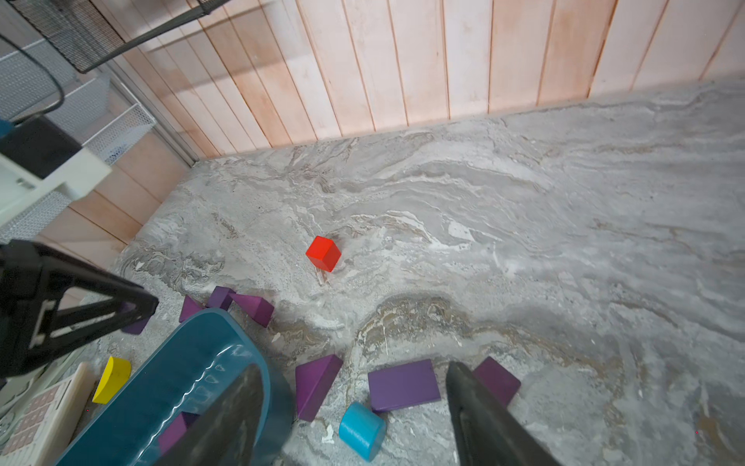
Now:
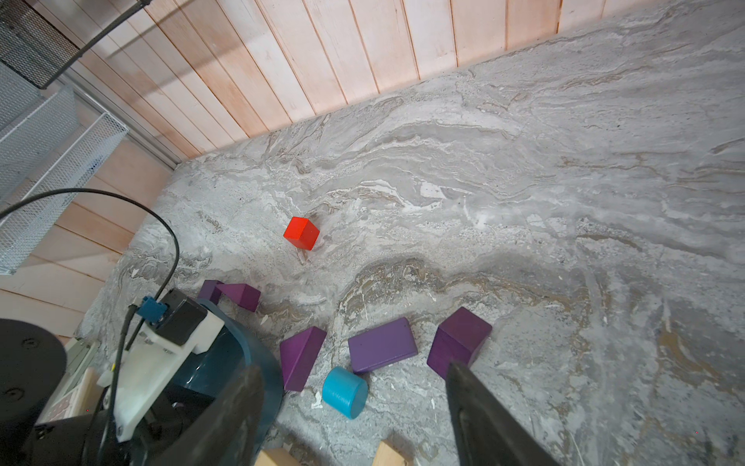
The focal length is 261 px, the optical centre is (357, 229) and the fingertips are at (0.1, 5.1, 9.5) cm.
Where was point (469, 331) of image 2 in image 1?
[496, 384]
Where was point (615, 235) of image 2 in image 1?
[649, 306]
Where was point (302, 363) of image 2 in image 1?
[317, 392]
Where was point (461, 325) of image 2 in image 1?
[488, 376]
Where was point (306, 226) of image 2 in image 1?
[330, 248]
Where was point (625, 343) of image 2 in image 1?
[661, 421]
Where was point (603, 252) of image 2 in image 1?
[637, 322]
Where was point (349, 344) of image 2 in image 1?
[368, 378]
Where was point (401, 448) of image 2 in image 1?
out of view
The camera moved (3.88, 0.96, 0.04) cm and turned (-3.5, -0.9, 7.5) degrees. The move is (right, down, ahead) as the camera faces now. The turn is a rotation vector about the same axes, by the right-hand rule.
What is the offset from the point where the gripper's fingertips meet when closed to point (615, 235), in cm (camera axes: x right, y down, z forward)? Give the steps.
Match in image 1: (649, 306)
Lens distortion: small
With the camera's turn undone = (649, 306) rotated by (3.5, 0.9, -7.5) degrees = (662, 251)
Shift in x = 662 - 615 = 47 px
Pixels from centre = 662 - 357 = 305 px
Depth = (focal length * move right - pixels from centre * move ahead) / shift = (261 * 3.88 - 305 * 0.04) / 47 = (1012.68 - 12.2) / 47 = 1000.48 / 47 = 21.3 cm
Right of the camera = (x - centre x) * depth / focal length = (615 - 357) * 21.3 / 261 = 21.1 cm
Down from the camera = (y - centre y) * depth / focal length = (235 - 229) * 21.3 / 261 = 0.5 cm
From the fingertips = (right, down, depth) - fingertips = (21.1, 0.5, 21.3) - (0.1, 5.1, 9.5) = (21.0, -4.6, 11.8) cm
Is that point where the fingertips would close? no
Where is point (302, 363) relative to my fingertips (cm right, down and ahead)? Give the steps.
Match in image 1: (317, 392)
Lens distortion: small
With the camera's turn undone = (317, 392) rotated by (3.5, 0.9, -7.5) degrees = (342, 374)
Shift in x = 342 - 302 = 40 px
Pixels from centre = 342 - 357 = -15 px
Depth = (focal length * move right - pixels from centre * move ahead) / shift = (261 * 3.88 - (-15) * 0.04) / 40 = (1012.68 - (-0.6)) / 40 = 1013.28 / 40 = 25.3 cm
Right of the camera ~ -5.3 cm
Down from the camera ~ 12.1 cm
From the fingertips = (right, down, depth) - fingertips = (-5.3, 12.1, 25.3) - (0.1, 5.1, 9.5) = (-5.4, 7.0, 15.8) cm
Is that point where the fingertips would close? no
